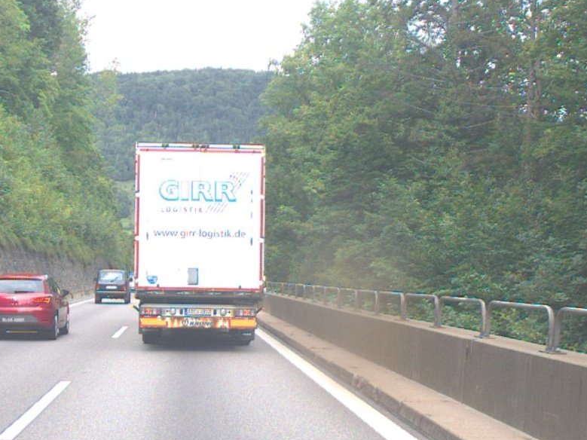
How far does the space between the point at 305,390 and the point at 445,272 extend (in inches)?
1016

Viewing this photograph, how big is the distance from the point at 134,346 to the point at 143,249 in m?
2.67

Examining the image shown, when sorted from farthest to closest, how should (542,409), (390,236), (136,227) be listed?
1. (390,236)
2. (136,227)
3. (542,409)

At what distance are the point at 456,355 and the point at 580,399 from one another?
14.4 feet

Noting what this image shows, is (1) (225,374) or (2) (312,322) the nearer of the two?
(1) (225,374)

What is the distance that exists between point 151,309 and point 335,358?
15.6ft

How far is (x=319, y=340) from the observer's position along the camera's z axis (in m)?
25.1

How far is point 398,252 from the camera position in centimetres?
4837

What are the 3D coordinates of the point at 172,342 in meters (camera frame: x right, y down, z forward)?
(-2.64, 2.55, 26.43)

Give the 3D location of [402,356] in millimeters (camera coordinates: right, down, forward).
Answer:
(1558, 1873, 17534)

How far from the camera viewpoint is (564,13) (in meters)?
29.5

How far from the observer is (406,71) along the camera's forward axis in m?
54.0

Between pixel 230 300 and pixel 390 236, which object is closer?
pixel 230 300

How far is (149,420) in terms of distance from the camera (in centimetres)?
1240

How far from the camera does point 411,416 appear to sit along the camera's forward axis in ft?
42.8

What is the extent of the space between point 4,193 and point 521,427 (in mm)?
39400

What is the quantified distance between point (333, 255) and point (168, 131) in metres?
50.6

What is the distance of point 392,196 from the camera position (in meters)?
51.9

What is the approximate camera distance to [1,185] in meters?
48.1

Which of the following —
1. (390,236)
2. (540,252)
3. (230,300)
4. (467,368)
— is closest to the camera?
(467,368)

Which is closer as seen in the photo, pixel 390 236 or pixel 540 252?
pixel 540 252

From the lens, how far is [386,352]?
18840 mm

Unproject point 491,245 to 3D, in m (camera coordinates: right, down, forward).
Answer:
(5.67, 0.73, 35.33)
